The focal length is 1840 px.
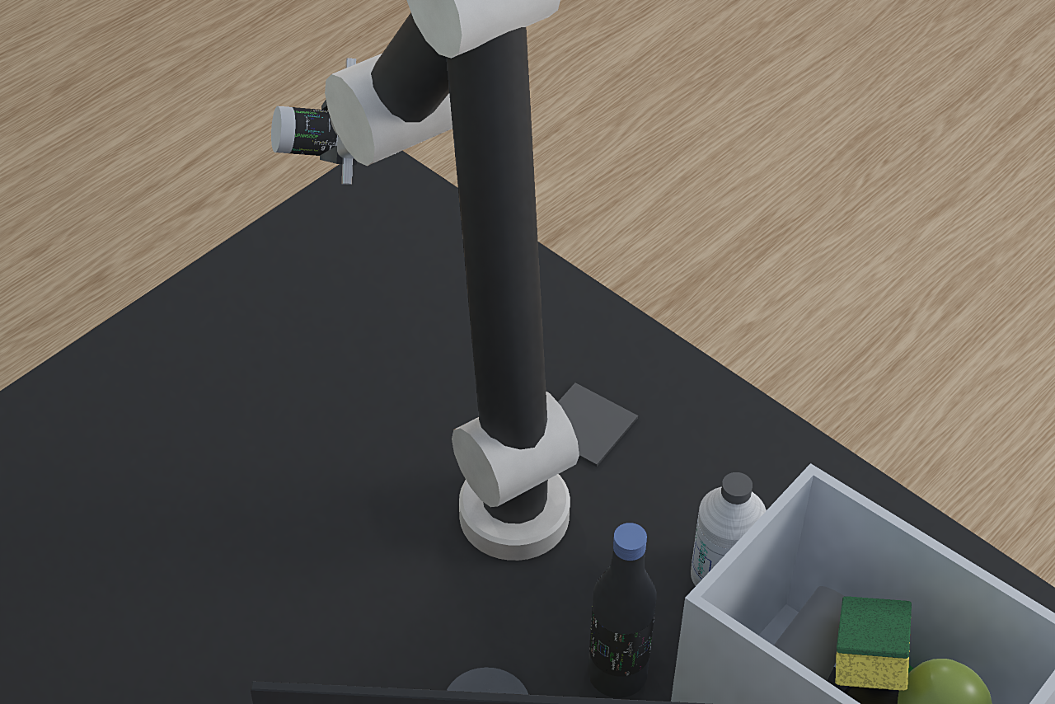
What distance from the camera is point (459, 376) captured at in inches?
82.91

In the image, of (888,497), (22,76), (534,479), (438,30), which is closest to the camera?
(438,30)

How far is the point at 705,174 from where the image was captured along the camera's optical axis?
3.267 metres

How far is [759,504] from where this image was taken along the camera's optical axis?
6.044 feet

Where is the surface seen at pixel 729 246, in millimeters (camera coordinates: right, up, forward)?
(344, 180, 3148)

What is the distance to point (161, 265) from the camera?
310.0 centimetres

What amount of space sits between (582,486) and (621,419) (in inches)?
4.05

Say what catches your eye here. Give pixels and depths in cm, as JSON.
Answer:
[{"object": "tile", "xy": [595, 422], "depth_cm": 205.7}]

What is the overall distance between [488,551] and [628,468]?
194 millimetres

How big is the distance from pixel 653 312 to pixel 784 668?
58.22 inches

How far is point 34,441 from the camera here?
203.5cm

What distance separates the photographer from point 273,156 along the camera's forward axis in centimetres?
328.4

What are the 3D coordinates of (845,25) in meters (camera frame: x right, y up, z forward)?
(0.613, 0.631, 3.552)

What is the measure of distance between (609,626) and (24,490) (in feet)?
2.227

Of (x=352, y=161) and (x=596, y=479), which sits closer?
(x=352, y=161)

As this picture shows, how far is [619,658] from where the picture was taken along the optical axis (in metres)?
1.774

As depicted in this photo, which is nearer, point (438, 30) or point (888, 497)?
point (438, 30)

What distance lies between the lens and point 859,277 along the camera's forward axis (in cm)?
310.3
